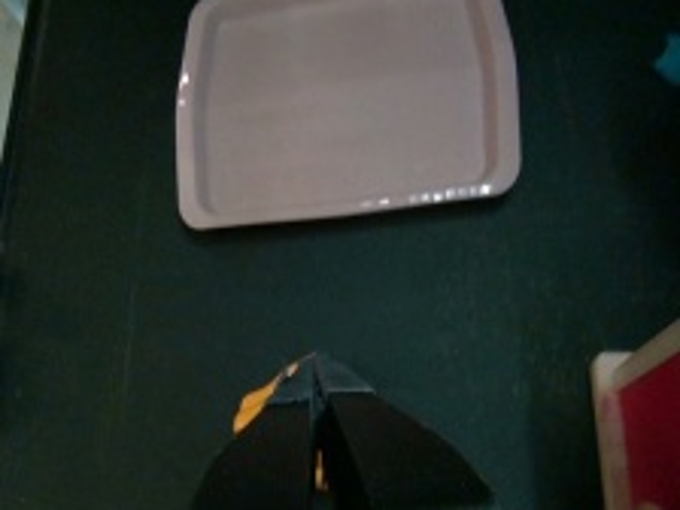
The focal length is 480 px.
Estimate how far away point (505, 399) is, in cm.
26.5
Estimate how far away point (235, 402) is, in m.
0.289
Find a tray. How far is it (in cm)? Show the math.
Position in the image: (344, 98)
Opposite edges: (178, 113), (514, 65)
Size in pixels = √((514 - 178)² + (113 - 65)²) = 339 px
Actual size ≈ 24.0 cm
Depth = focal length × actual size / size in pixels = 480 × 24.0 / 339 = 34.0 cm
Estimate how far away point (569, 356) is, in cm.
26.7
